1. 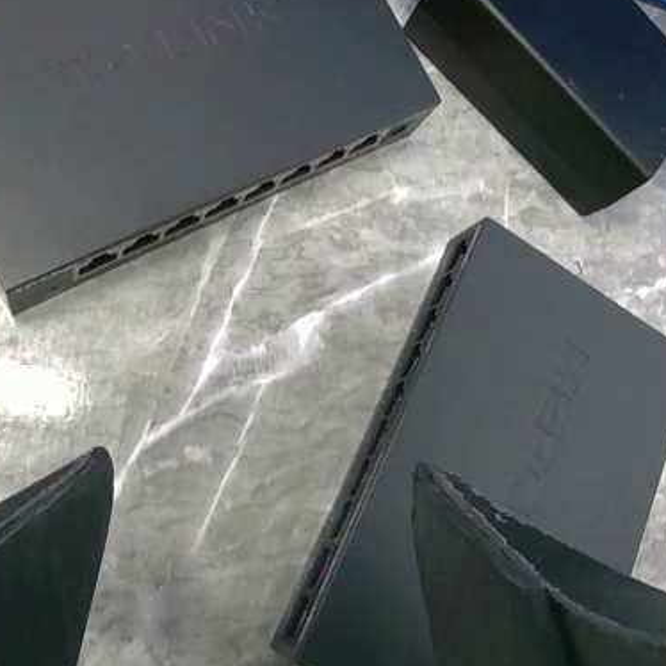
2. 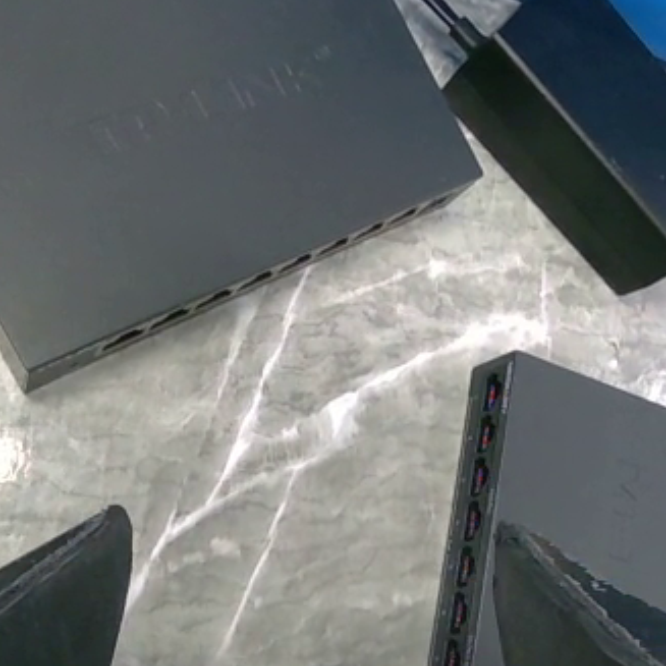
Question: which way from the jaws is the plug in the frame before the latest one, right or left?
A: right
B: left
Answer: A

